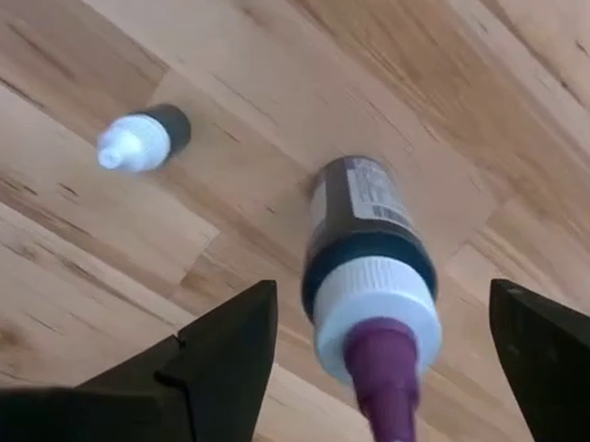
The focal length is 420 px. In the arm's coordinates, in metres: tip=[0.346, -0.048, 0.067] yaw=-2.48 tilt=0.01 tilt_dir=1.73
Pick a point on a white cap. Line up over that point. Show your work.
White cap: pixel (374, 288)
Going straight down, the gripper lands at: (385, 295)
Error right in the picture: about -0.005 m
Error up in the picture: about 0.014 m
Picture right, in the arm's axes = (cos(yaw), sin(yaw)) = (cos(-2.48), sin(-2.48)) = (-0.789, -0.614)
Picture up, in the arm's axes = (-sin(yaw), cos(yaw)) = (0.614, -0.789)
Move = error right * picture right + error up * picture up = -0.005 * (-0.789, -0.614) + 0.014 * (0.614, -0.789) = (0.013, -0.008) m
Goal = tip + move = (0.346, -0.048) + (0.013, -0.008) = (0.359, -0.056) m
Length of the move = sqrt(0.013^2 + (-0.008)^2) = 0.015 m
Lined up to begin with (within 0.02 m)? 0.015 < 0.02, so yes
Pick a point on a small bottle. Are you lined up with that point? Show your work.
Small bottle: pixel (148, 135)
Going straight down, the gripper lands at: (385, 295)
Error right in the picture: about -0.071 m
Error up in the picture: about 0.035 m
Picture right, in the arm's axes = (cos(yaw), sin(yaw)) = (cos(-2.48), sin(-2.48)) = (-0.789, -0.614)
Picture up, in the arm's axes = (-sin(yaw), cos(yaw)) = (0.614, -0.789)
Move = error right * picture right + error up * picture up = -0.071 * (-0.789, -0.614) + 0.035 * (0.614, -0.789) = (0.078, 0.016) m
Goal = tip + move = (0.346, -0.048) + (0.078, 0.016) = (0.424, -0.032) m
Length of the move = sqrt(0.078^2 + 0.016^2) = 0.080 m
Lined up (within 0.02 m)? 0.080 >= 0.02, so no
